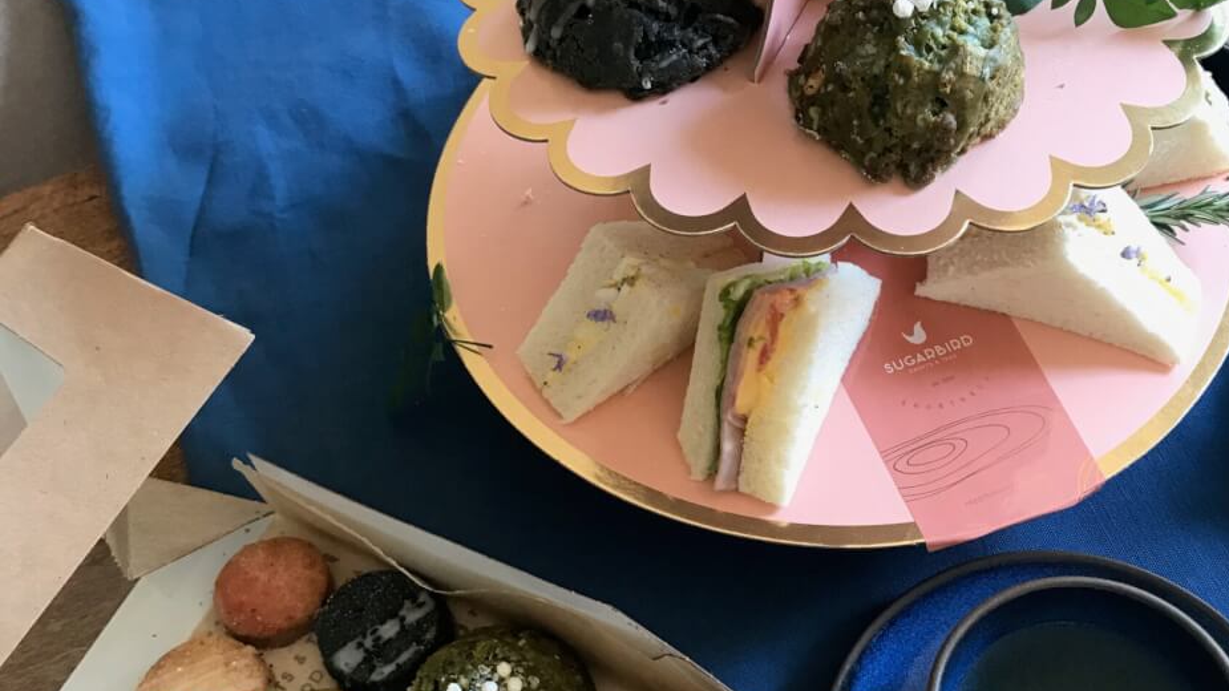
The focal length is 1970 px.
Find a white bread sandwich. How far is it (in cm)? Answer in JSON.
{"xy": [1079, 277], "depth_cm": 61.0}
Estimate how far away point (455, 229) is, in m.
0.684
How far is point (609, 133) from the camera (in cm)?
56.3
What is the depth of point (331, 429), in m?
0.728
